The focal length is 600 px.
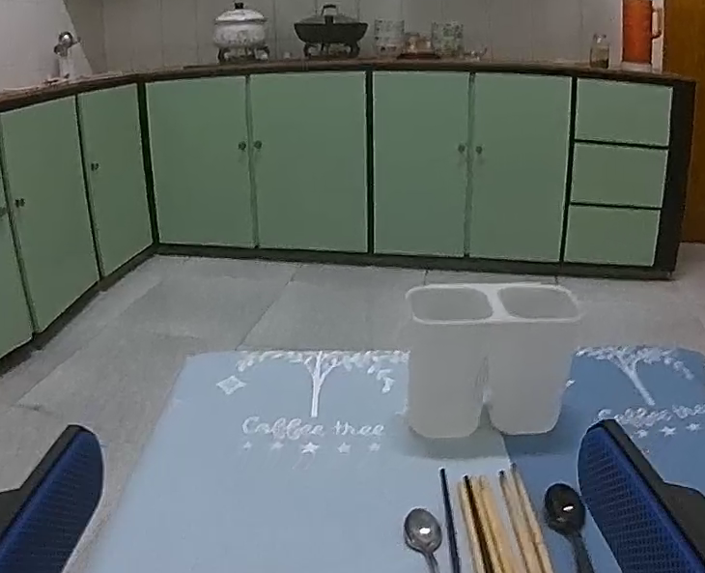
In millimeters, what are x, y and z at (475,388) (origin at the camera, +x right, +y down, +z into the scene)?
(107, 89, 503)

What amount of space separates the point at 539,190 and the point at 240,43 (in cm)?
132.1

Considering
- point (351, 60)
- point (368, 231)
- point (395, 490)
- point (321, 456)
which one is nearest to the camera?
point (395, 490)

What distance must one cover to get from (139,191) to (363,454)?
205.4 centimetres

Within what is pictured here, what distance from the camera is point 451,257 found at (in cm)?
222.0

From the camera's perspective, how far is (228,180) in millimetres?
2276

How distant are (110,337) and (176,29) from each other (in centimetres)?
163.1

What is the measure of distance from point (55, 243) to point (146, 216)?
25.04 inches

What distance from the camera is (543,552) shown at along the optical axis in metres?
0.38

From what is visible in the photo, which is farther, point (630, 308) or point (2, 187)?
point (630, 308)

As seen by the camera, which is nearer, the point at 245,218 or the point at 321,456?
the point at 321,456

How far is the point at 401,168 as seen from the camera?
6.957 ft

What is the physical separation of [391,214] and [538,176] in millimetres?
563

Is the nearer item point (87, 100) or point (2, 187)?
point (2, 187)

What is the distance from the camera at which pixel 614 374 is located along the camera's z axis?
0.60 meters

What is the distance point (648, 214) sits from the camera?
6.514 ft

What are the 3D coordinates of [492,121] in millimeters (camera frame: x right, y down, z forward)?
(493, -575, 1985)

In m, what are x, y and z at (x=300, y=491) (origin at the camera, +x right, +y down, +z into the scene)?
(-0.041, 0.166, 0.459)

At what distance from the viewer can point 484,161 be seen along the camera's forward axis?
2047 millimetres

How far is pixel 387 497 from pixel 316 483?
2.37 inches

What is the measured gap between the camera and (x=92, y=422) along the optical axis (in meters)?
1.35

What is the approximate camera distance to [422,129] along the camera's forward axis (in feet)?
6.72

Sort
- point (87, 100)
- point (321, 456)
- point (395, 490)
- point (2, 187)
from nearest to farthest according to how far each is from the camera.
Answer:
point (395, 490) → point (321, 456) → point (2, 187) → point (87, 100)
